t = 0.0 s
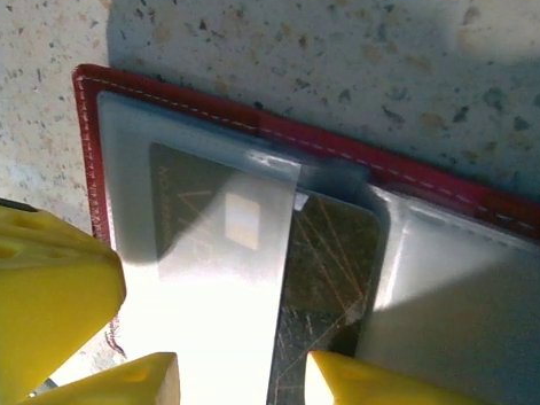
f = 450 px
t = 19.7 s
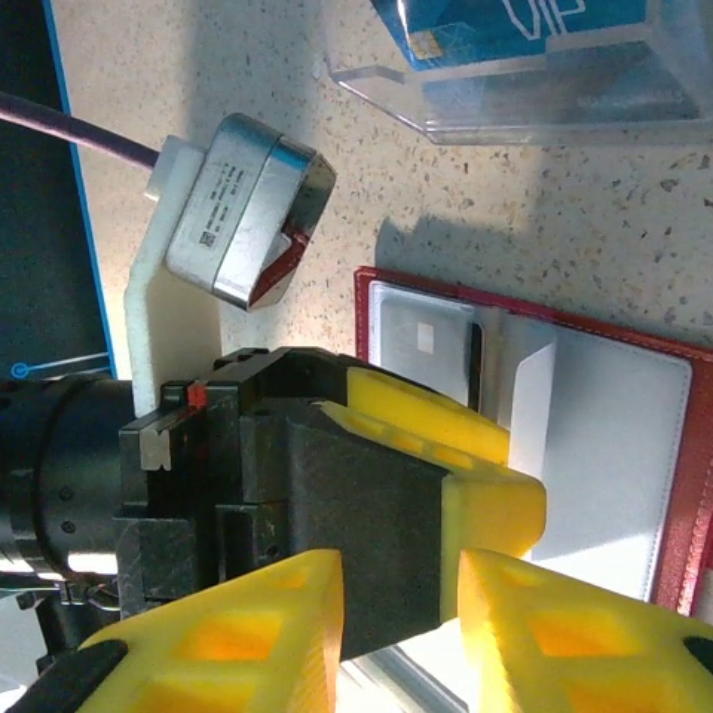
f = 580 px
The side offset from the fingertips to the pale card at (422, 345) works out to 1.0 cm right.
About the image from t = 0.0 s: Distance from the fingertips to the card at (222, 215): 3.4 cm.
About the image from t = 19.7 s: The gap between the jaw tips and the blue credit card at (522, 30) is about 12.9 cm.
